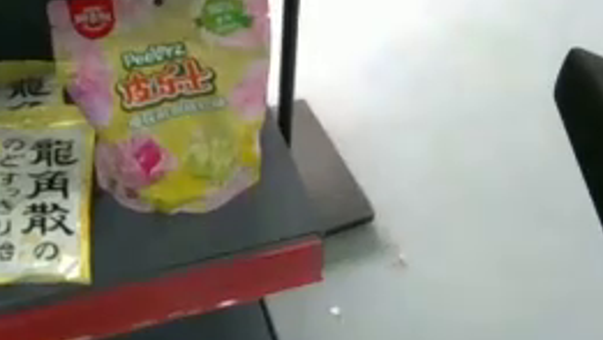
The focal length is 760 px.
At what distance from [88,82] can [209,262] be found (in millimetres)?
191

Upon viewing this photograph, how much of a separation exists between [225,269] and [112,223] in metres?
0.110

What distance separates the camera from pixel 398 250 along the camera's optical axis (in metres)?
1.408

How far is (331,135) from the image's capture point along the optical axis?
155.5 centimetres

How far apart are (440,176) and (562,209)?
0.228 m

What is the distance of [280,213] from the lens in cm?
71.5

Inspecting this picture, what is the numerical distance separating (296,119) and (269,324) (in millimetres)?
557

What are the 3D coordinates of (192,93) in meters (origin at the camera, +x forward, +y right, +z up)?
(0.621, -0.089, 0.062)

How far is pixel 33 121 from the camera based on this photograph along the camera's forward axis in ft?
2.344

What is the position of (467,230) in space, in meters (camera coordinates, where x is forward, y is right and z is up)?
(1.453, 0.299, -0.107)

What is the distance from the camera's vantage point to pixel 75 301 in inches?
25.07

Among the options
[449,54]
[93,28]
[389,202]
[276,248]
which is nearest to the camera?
[93,28]

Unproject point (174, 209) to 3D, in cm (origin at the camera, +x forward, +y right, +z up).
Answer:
(69.2, -11.6, -3.6)

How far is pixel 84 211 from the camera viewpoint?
2.187ft

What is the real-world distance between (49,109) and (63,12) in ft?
0.610

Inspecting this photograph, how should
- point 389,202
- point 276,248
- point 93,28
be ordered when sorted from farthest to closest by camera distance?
1. point 389,202
2. point 276,248
3. point 93,28

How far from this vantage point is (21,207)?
2.137ft

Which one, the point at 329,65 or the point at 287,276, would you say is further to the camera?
the point at 329,65

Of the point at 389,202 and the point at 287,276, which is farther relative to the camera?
the point at 389,202

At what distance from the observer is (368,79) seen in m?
1.669

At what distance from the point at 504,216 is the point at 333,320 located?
1.323 feet

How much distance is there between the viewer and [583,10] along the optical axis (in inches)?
74.71
